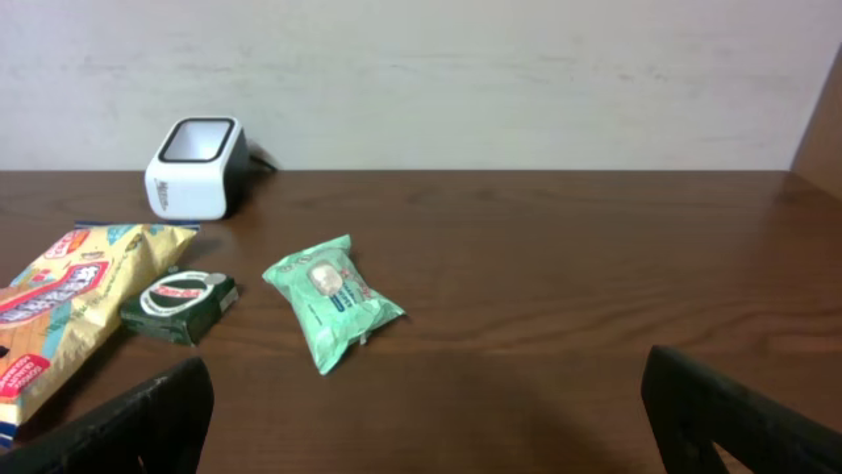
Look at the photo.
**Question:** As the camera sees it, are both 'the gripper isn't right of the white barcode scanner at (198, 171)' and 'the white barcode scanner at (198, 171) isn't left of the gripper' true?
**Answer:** No

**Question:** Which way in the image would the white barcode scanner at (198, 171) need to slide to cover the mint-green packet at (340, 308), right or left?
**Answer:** Right

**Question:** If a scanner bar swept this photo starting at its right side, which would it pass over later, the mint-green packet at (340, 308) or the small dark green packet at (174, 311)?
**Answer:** The small dark green packet

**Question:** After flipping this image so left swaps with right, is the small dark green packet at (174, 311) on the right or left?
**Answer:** Right

